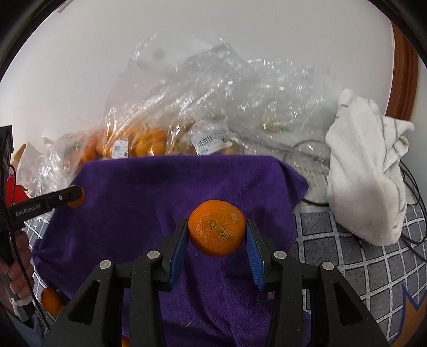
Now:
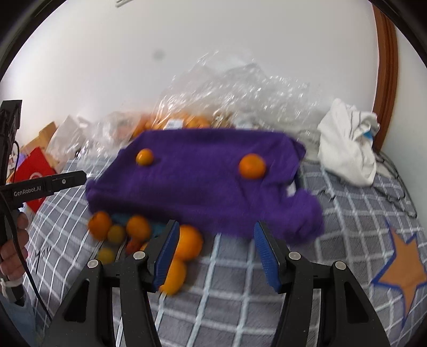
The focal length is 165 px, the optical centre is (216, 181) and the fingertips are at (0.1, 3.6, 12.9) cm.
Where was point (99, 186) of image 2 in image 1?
[43, 253]
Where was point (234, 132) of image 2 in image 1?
[193, 161]
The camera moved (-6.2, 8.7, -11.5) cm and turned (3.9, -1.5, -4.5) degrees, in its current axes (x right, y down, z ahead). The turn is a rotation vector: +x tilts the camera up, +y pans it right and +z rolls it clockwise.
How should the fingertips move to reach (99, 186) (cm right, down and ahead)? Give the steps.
In image 1: (43, 253)
Lens distortion: too large to triangulate
Estimated depth ≈ 23.3 cm
Right of the camera ≈ -20.2 cm
Down from the camera ≈ 0.8 cm
Offset = (right, down, depth) - fingertips = (-20.2, 0.8, 23.3) - (0.1, 3.6, 12.9) = (-20.3, -2.8, 10.4) cm
Between the fingers? no
